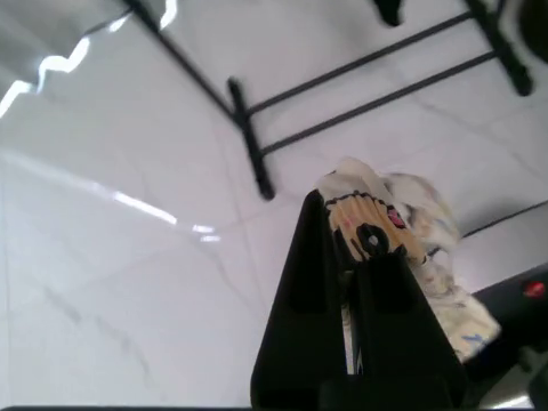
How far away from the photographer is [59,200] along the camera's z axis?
4.003ft

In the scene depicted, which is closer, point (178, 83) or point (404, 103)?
point (404, 103)

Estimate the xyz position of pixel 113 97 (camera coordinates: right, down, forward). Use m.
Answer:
(-0.525, -0.356, 1.266)

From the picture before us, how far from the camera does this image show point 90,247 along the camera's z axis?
1.141 m

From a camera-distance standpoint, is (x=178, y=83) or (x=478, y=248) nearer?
(x=478, y=248)

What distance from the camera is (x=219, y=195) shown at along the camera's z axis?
1063 millimetres

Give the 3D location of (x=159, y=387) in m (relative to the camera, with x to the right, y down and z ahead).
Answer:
(-0.289, 0.463, 0.961)

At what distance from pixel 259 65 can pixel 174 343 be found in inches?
32.50

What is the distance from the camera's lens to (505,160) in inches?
33.43

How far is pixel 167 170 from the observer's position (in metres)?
1.136

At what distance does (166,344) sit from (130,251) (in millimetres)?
286

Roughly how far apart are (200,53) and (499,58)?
0.876 meters

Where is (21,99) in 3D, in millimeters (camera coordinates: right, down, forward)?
(-891, -374, 1379)

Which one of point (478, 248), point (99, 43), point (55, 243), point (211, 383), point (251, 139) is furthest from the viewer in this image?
point (99, 43)

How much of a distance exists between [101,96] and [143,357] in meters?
0.848

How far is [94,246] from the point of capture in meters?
1.139

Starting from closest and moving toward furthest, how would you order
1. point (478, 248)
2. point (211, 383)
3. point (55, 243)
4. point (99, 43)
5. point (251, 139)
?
point (478, 248), point (211, 383), point (251, 139), point (55, 243), point (99, 43)

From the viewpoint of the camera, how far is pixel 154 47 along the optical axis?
127.3 centimetres

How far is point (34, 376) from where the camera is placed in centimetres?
107.6

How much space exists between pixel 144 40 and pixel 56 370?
3.443 ft

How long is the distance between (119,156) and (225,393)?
76.6 centimetres

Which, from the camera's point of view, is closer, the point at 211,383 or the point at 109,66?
the point at 211,383

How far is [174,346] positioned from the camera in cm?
98.1
